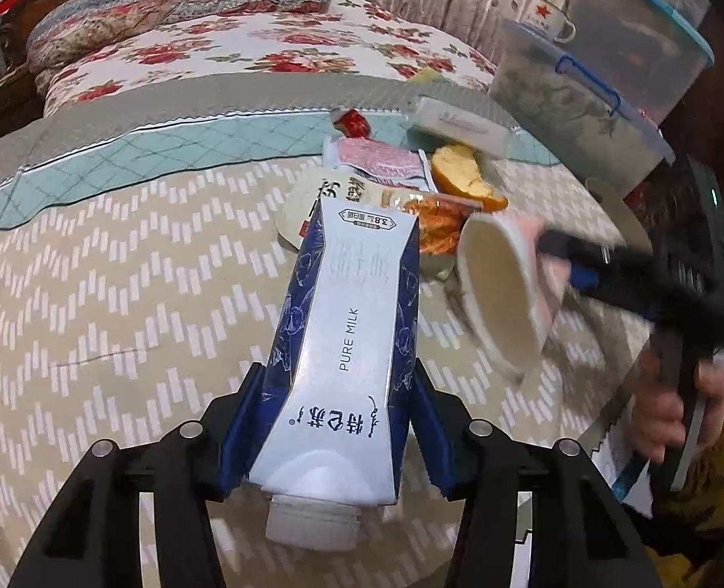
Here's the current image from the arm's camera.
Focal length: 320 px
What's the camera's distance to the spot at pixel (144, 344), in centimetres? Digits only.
12.4
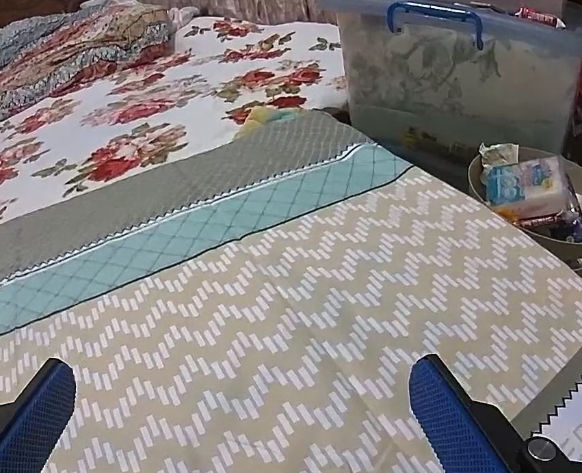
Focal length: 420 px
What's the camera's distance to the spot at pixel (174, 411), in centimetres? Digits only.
25.4
